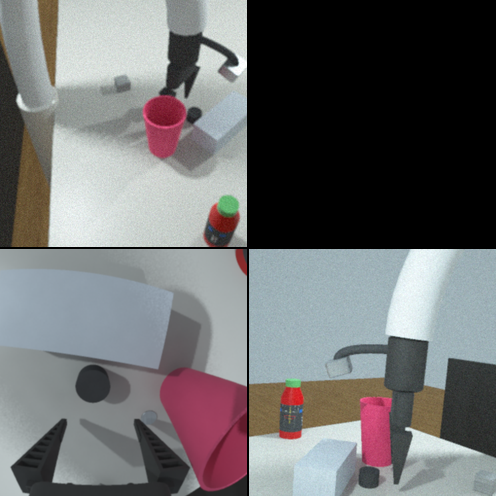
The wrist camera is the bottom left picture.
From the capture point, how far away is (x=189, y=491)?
260mm

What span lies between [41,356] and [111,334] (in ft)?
0.276

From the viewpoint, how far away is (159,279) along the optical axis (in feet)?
0.503

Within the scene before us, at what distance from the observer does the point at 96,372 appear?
14.5 centimetres

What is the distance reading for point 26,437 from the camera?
17.5 centimetres

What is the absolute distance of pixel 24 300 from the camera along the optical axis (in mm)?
96

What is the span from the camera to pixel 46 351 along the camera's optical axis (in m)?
0.154

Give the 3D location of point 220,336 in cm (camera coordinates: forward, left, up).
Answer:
(18.0, -11.8, 4.5)

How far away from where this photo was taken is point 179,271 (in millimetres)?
153

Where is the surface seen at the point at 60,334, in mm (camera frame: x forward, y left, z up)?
(107, 42, 26)

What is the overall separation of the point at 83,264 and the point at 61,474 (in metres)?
0.262

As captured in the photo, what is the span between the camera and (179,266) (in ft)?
0.499

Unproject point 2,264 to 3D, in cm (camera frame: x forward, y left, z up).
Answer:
(12.0, 11.9, 11.7)

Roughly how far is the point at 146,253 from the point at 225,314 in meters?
0.113

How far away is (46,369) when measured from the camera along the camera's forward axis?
0.520 ft
